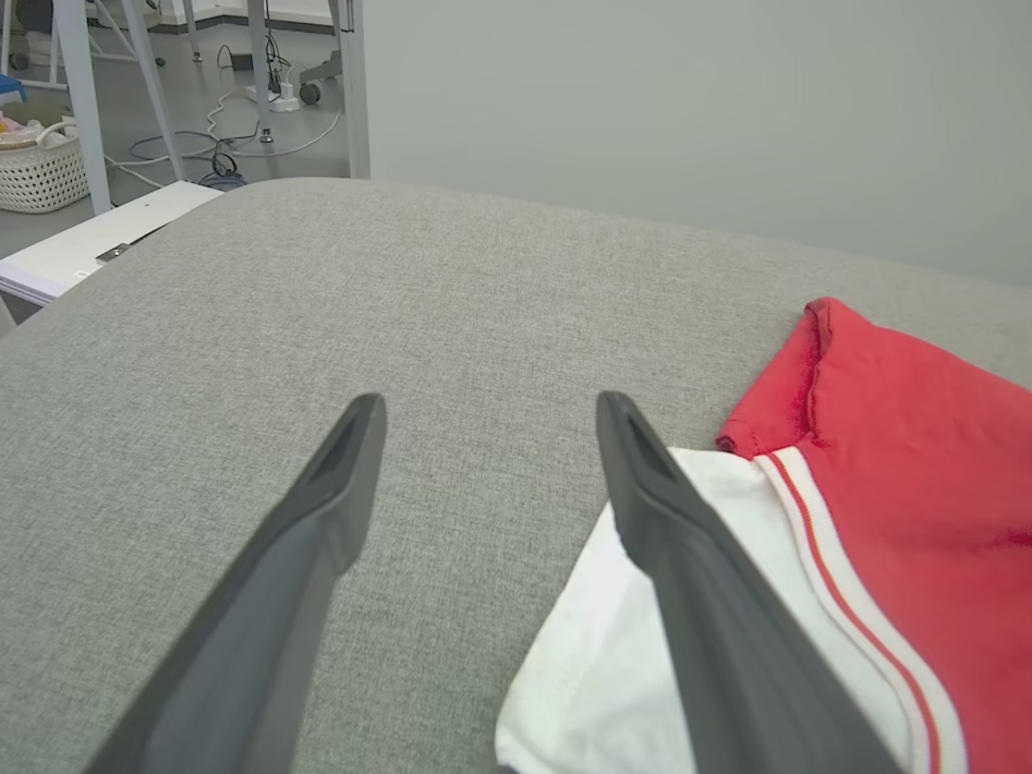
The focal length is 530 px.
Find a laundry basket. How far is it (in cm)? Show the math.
Position in the image: (25, 178)
Edges: (7, 145), (24, 212)
Size in pixels = √((24 − 7)² + (212 − 145)²) = 69 px
Actual size ≈ 13.3 cm
Depth = focal length × actual size ÷ size in pixels = 530 × 13.3 ÷ 69 = 102.2 cm
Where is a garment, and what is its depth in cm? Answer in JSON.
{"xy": [974, 505], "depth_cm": 20.2}
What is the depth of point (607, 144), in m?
0.622
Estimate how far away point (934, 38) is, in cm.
48.4
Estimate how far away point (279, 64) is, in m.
2.008
